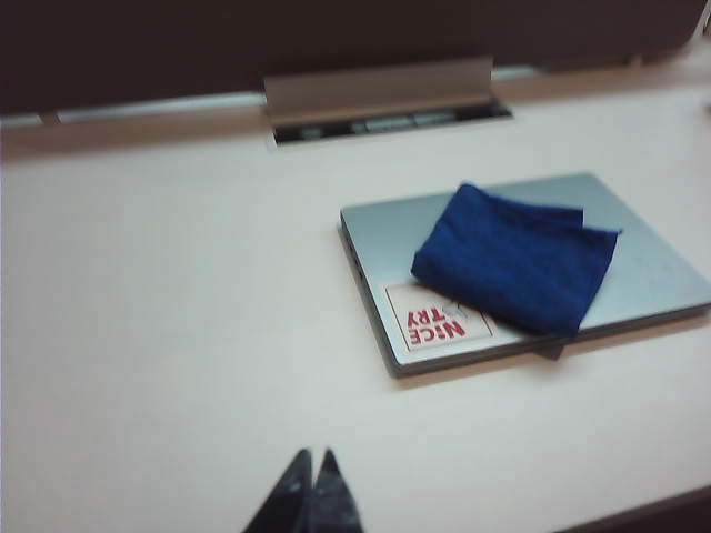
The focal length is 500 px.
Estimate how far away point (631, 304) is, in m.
0.467
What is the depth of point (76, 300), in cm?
48.7
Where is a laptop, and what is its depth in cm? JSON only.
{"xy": [656, 260], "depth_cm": 51.2}
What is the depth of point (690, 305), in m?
0.468
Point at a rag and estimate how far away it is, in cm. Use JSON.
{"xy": [513, 258], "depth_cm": 48.7}
